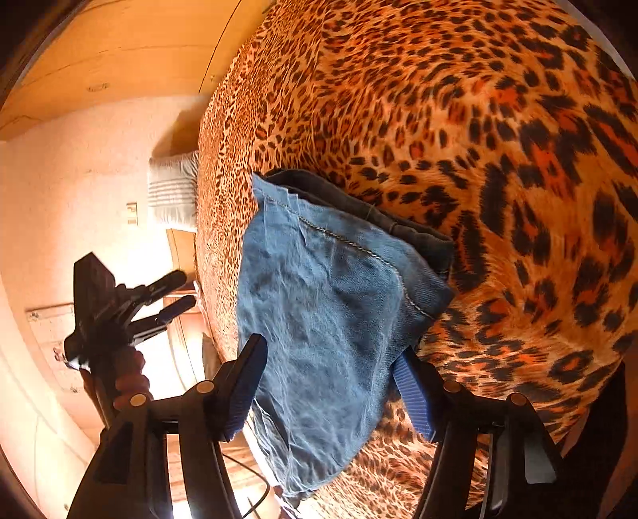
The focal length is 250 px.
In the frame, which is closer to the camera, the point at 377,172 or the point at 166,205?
the point at 377,172

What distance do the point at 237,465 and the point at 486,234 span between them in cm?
320.7

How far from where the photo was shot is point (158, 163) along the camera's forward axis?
3.952 ft

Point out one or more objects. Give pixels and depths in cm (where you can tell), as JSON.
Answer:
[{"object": "leopard-print spread", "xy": [458, 119]}, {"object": "white striped pillow", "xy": [174, 192], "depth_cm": 132.4}, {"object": "dark cable", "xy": [267, 491]}, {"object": "folded blue denim pants", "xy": [331, 295]}]

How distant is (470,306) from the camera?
0.098m

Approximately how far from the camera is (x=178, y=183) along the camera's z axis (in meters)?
1.309

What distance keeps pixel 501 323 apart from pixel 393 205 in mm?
85

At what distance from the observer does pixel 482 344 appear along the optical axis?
0.305 feet

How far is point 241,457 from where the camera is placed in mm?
2179

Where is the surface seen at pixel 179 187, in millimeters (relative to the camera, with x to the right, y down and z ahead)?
(-947, -560, 1321)

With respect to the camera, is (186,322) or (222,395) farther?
(186,322)

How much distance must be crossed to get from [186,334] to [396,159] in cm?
229.0

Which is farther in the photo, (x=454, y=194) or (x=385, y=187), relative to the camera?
(x=385, y=187)

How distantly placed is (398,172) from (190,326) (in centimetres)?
223.9

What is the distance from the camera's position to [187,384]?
2051 millimetres

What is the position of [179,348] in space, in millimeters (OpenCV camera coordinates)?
(-1361, 715, 1923)

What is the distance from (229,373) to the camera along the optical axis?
0.280ft

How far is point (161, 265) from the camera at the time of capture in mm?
1642
